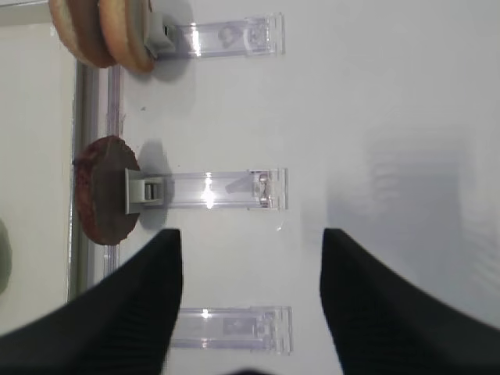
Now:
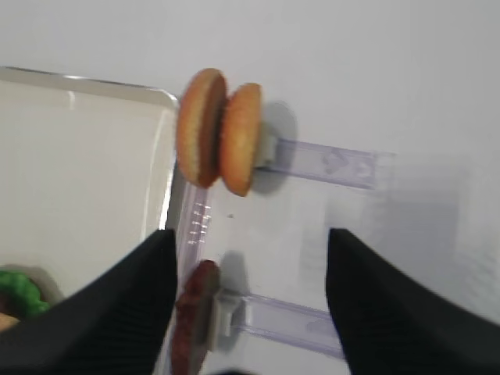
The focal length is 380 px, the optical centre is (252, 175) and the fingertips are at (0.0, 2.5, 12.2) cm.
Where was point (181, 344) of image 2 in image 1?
[82, 193]
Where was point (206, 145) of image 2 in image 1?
[80, 11]
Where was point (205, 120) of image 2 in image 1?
out of view
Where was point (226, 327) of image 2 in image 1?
[145, 194]
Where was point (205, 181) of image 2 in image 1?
[92, 54]
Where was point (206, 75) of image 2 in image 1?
out of view
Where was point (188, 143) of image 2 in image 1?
[58, 5]
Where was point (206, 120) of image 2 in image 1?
out of view
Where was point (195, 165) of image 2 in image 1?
[70, 29]
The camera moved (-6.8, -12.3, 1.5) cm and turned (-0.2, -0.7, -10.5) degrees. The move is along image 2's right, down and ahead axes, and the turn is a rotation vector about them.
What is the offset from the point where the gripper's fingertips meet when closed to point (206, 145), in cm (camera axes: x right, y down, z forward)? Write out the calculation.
Same point in image 1: (80, 11)
Lens distortion: small
With the camera's turn undone = (80, 11) rotated by (0.2, 0.7, 10.5) degrees = (118, -18)
Parallax in y = -18 - 145 = -163 px
Pixels from centre = -18 - 175 = -193 px
Depth = (focal length * move down - pixels from centre * move ahead) / parallax = (380 * (-12.3) - (-193) * 1.5) / (-163) = (-4674 - (-289.5)) / (-163) = -4384.5 / (-163) = 26.9 cm
Right of the camera = (x - centre x) * depth / focal length = (206 - 252) * 26.9 / 380 = -3.3 cm
Down from the camera = (y - centre y) * depth / focal length = (145 - 175) * 26.9 / 380 = -2.1 cm
Offset = (right, down, depth) - fingertips = (-3.3, -2.1, 26.9) - (0.0, 2.5, 12.2) = (-3.3, -4.6, 14.7) cm
Between the fingers? no
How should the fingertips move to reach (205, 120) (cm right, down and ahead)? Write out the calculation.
Same point in image 1: out of view, so can't triangulate
Depth by eye: about 26.8 cm
Right of the camera = (x - centre x) * depth / focal length = (205 - 252) * 26.8 / 380 = -3.3 cm
Down from the camera = (y - centre y) * depth / focal length = (120 - 175) * 26.8 / 380 = -3.9 cm
Offset = (right, down, depth) - fingertips = (-3.3, -3.9, 26.8) - (0.0, 2.5, 12.2) = (-3.3, -6.4, 14.6) cm
Between the fingers? no
